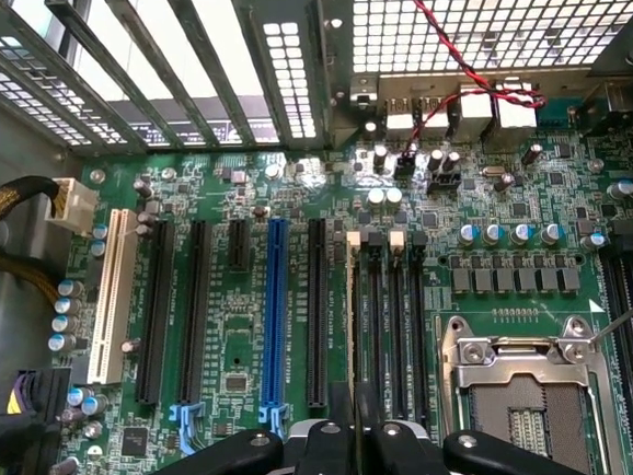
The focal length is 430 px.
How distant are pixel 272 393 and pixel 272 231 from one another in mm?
78

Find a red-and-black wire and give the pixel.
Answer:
[449, 47]

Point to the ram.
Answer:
(349, 319)

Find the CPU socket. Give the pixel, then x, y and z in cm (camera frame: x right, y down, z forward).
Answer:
(524, 394), at (9.6, 7.2, 19.7)

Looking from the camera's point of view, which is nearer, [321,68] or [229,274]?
[321,68]

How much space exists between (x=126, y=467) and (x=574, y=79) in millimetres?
287

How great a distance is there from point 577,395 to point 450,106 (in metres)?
0.153

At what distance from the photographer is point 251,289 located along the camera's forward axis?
0.222 meters

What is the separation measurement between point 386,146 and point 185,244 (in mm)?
122

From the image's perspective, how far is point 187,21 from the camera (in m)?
0.148

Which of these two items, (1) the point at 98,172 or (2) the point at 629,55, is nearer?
(2) the point at 629,55

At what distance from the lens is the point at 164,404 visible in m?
0.210

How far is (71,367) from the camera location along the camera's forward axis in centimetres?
21.7

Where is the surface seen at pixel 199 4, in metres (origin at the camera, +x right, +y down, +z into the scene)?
(-0.039, -0.079, 0.144)

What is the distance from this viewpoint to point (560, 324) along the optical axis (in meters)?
0.206

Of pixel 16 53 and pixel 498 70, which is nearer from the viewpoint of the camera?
pixel 16 53

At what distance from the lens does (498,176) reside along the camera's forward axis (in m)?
0.228

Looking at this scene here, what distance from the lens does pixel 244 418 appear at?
20.6cm

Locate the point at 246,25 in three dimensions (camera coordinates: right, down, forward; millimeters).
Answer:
(-24, -74, 149)

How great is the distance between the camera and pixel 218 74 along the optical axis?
0.588 ft
